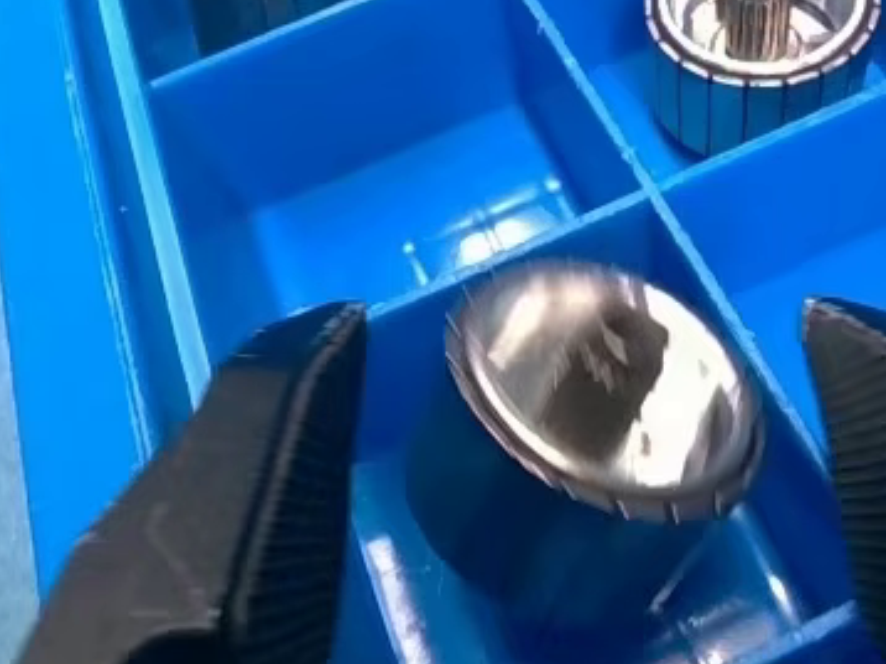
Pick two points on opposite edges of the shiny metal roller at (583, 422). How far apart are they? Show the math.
True size: about 3.9 cm
Opposite edges: (464, 577), (677, 301)
Size in pixels = sqrt((677 - 464)^2 + (577 - 301)^2) = 349 px
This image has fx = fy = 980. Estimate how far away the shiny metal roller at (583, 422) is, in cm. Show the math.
Distance = focal length * true size / size in pixels = 980 * 3.9 / 349 = 11.0 cm
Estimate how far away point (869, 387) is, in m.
0.09
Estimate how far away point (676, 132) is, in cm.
16.0
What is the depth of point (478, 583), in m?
0.11
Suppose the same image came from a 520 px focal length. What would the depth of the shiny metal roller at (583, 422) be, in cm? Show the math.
Distance = focal length * true size / size in pixels = 520 * 3.9 / 349 = 5.8 cm
